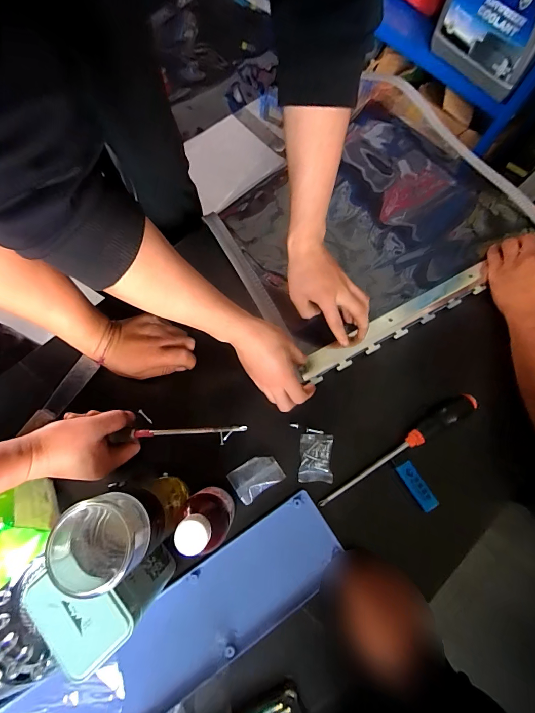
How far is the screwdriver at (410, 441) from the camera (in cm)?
42.2
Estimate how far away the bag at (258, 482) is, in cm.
42.4
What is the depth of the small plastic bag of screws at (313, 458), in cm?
42.7
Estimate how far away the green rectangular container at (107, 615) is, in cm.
32.7
